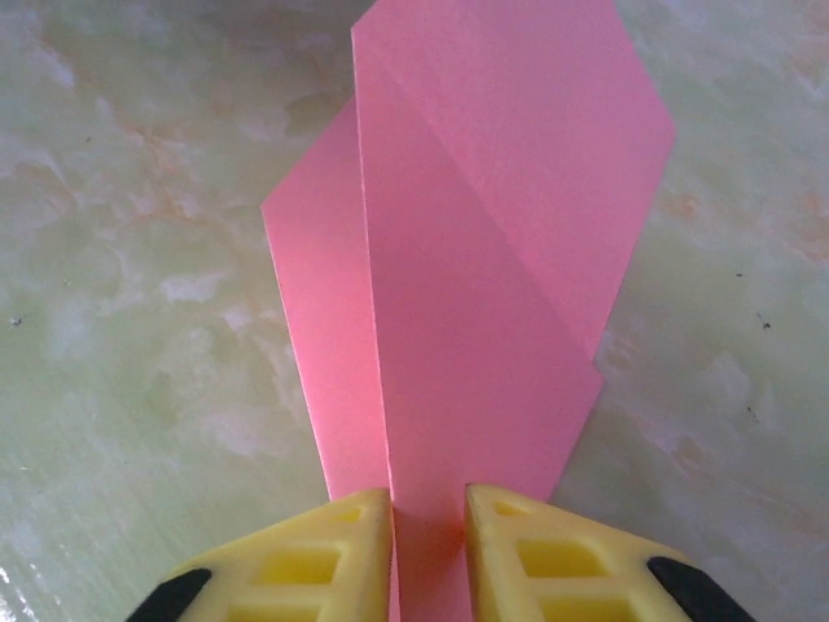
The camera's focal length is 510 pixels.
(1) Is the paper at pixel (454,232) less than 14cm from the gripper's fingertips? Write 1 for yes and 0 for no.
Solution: 1
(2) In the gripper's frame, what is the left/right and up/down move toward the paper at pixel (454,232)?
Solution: 0.6cm to the right, 4.2cm up
